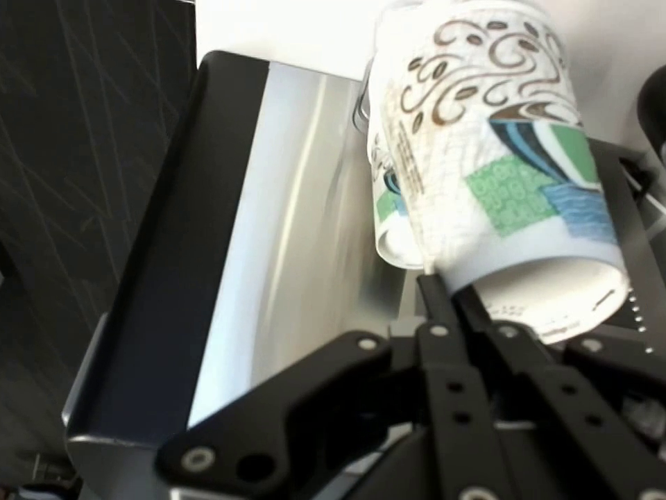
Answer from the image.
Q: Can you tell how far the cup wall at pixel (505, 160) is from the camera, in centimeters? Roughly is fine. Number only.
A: 16
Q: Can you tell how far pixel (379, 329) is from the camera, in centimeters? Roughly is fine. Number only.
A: 44
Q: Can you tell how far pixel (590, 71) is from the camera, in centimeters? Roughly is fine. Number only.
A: 60
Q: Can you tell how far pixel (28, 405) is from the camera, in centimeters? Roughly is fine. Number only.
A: 411
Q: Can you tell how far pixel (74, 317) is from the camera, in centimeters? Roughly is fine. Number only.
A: 295
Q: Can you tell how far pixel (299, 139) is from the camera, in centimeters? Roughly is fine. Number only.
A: 54
